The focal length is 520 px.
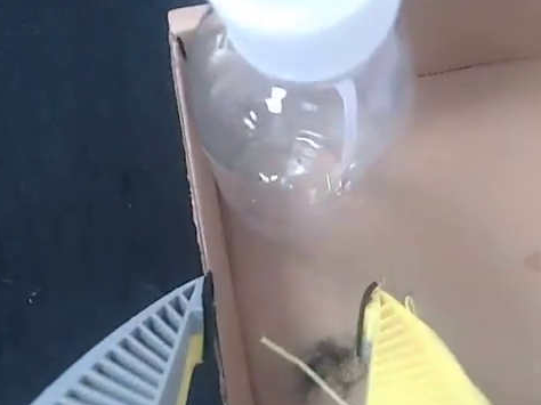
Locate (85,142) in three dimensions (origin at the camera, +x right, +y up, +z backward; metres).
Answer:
(-0.062, 0.020, -0.175)

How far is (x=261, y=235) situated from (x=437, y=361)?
0.081m

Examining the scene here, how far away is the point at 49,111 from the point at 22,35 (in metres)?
0.030

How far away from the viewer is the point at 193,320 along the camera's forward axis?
11.3cm

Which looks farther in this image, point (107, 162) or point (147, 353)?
point (107, 162)

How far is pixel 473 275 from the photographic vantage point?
169 mm

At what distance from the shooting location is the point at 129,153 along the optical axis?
174mm

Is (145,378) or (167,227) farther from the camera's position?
(167,227)

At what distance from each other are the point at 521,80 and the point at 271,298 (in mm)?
113

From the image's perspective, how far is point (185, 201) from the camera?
0.172m

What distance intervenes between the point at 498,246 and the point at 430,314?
32mm

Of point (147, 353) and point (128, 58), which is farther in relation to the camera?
point (128, 58)

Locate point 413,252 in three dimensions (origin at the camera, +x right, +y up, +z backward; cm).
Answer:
(4.7, -1.6, -17.1)

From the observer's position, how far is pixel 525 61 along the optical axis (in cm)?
18.2

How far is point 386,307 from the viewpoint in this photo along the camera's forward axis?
0.393ft

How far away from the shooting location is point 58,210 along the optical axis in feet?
0.557

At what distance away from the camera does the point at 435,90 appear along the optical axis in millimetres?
180

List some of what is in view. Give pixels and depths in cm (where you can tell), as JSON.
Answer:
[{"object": "cardboard box", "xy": [517, 239], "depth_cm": 17.2}, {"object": "white-topped bottle", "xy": [300, 136]}]
